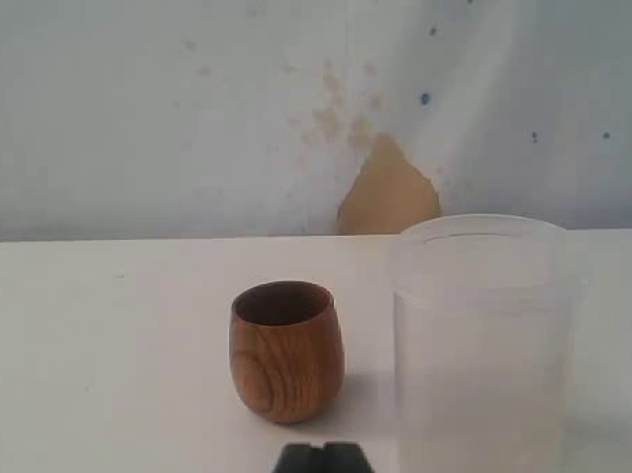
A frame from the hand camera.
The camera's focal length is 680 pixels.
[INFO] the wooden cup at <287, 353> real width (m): 0.072
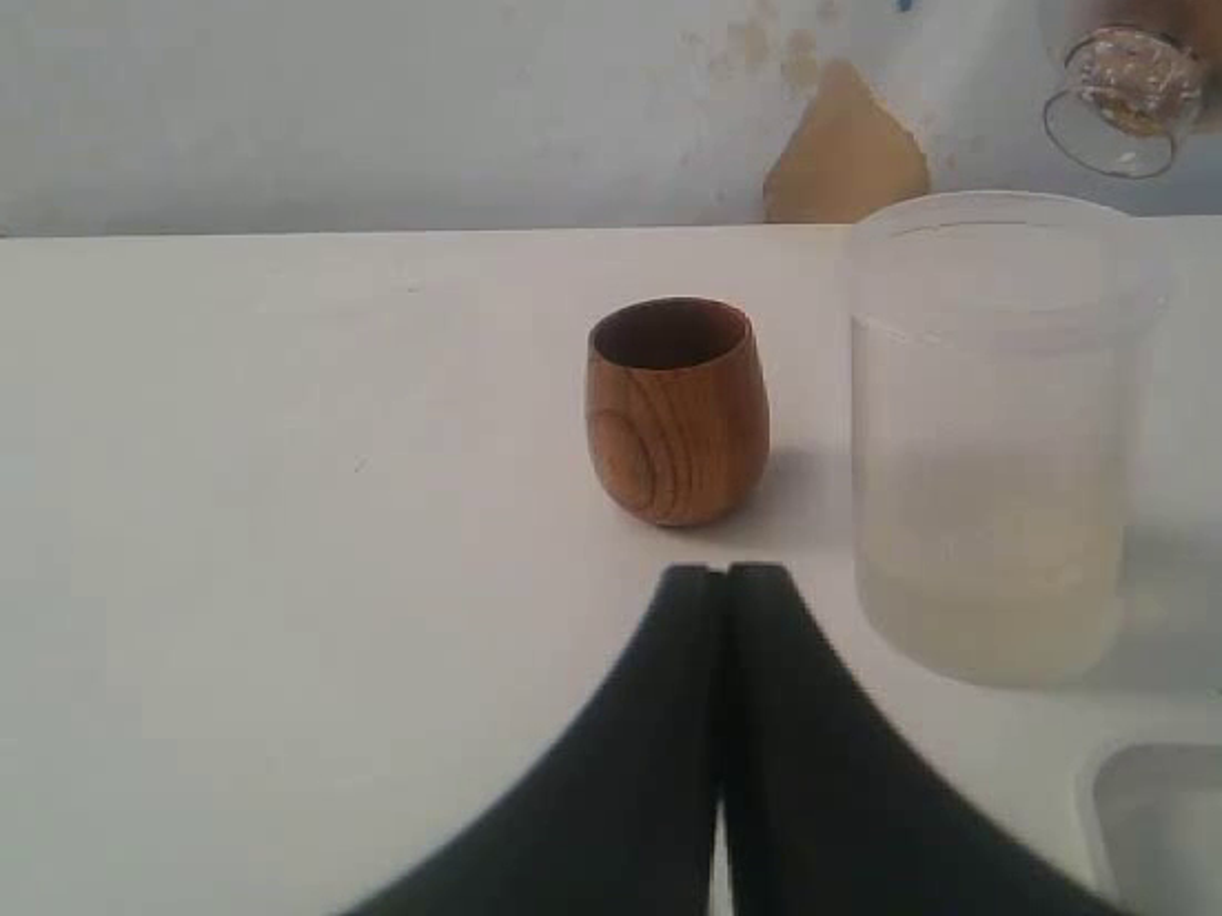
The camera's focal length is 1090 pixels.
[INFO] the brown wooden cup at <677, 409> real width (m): 0.071
